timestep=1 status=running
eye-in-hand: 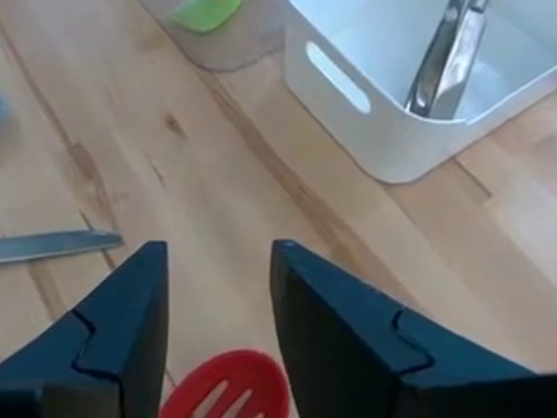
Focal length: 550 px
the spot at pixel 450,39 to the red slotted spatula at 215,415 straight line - 275 mm
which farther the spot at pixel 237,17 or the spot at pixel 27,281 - the spot at pixel 237,17
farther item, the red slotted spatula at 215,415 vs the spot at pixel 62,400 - the red slotted spatula at 215,415
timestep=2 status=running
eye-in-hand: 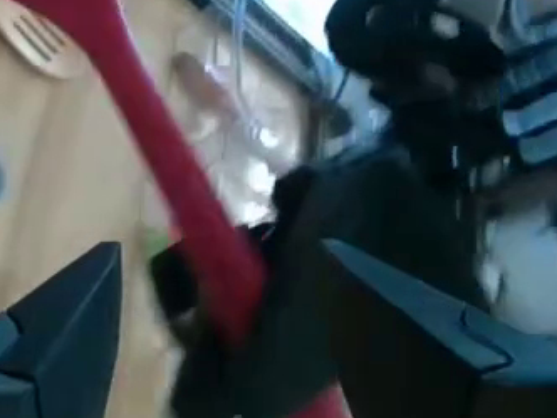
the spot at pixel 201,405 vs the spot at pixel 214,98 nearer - the spot at pixel 201,405
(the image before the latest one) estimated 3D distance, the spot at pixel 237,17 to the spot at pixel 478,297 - 260 mm
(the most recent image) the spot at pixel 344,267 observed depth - 98 mm
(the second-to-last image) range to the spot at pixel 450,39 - 375 mm
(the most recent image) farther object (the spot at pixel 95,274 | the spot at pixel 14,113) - the spot at pixel 14,113
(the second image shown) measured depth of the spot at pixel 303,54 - 738 mm
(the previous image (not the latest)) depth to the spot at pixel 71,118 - 364 mm
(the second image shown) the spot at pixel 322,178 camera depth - 156 mm
